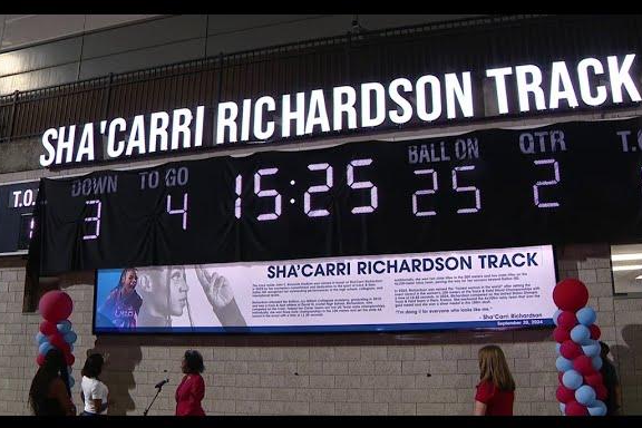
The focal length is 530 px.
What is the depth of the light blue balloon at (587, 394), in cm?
571.5
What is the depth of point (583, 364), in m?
5.828
